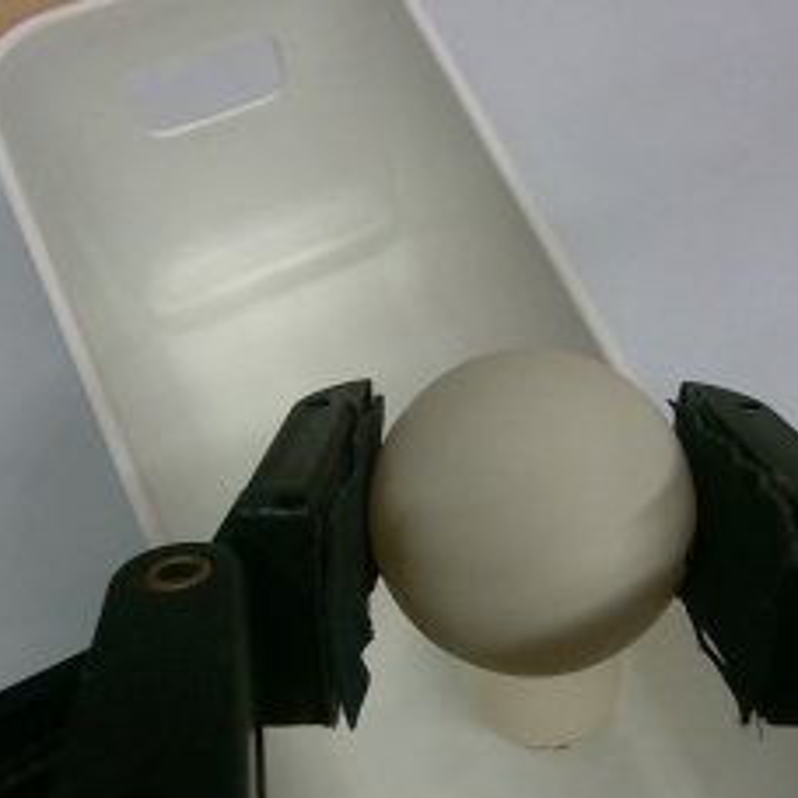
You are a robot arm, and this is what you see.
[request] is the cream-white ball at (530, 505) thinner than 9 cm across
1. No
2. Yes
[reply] 2
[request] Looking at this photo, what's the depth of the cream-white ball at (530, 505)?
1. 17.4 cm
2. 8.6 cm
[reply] 2
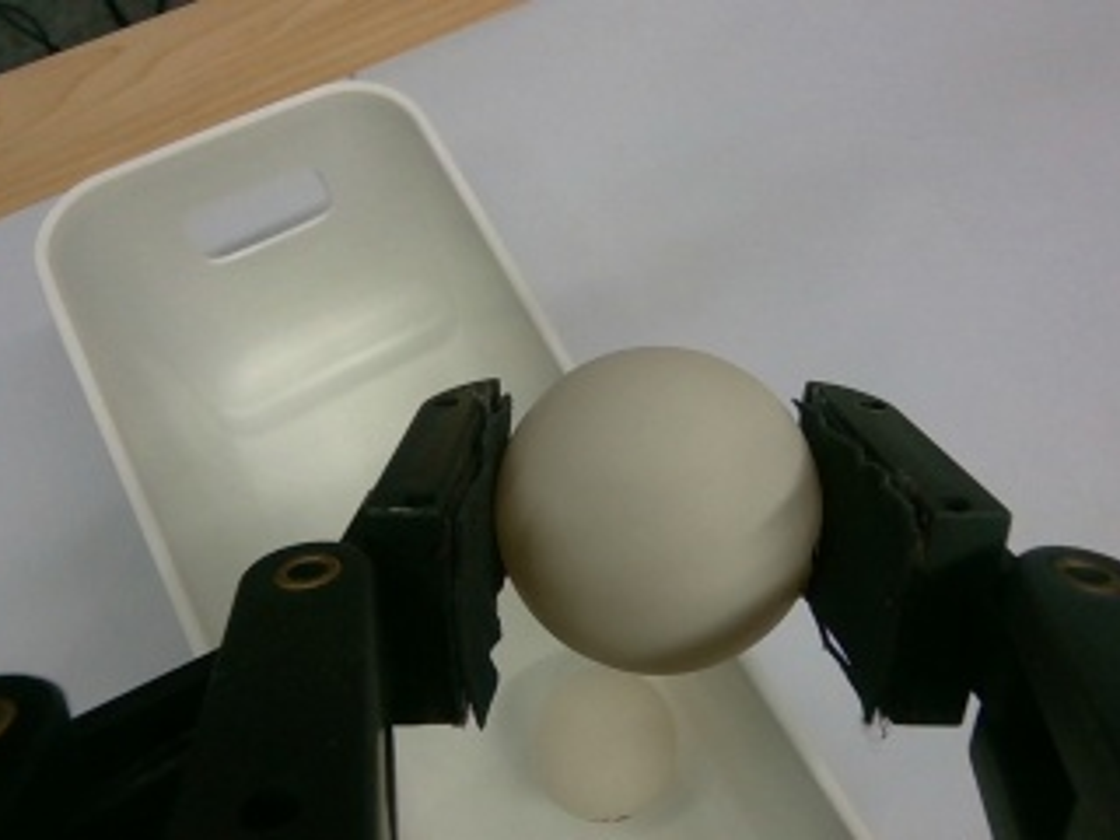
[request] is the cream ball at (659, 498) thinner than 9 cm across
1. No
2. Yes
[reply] 2
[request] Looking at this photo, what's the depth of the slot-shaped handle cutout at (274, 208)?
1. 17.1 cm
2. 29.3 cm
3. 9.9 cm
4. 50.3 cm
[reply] 2
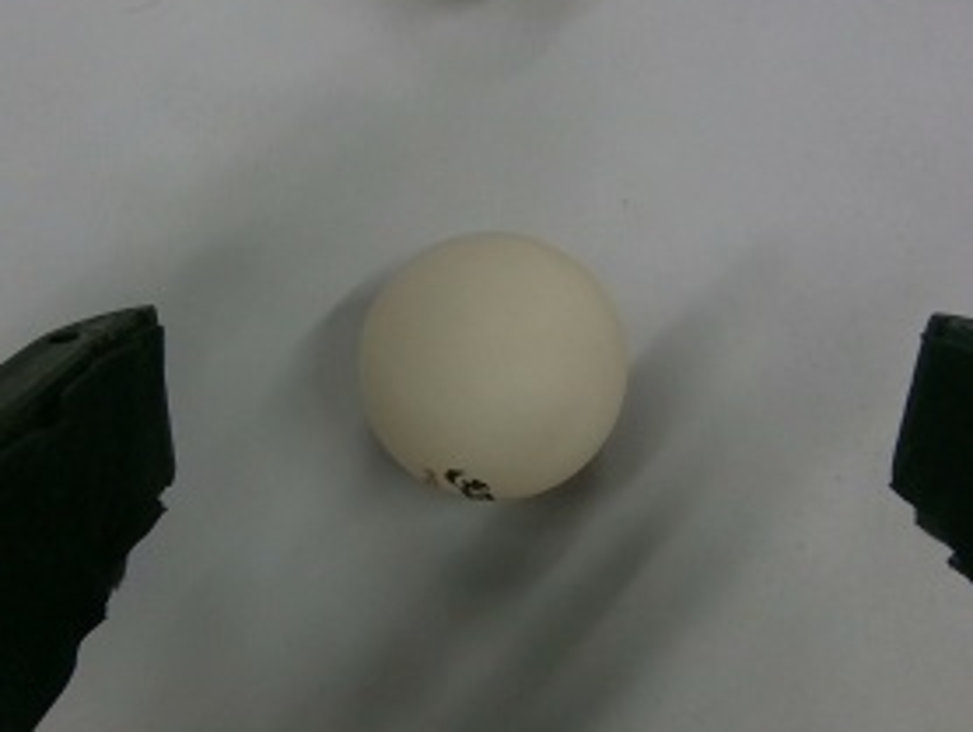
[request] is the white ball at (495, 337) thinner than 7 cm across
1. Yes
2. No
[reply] 1
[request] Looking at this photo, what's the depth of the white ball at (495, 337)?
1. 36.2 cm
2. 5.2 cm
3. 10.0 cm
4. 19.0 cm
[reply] 3
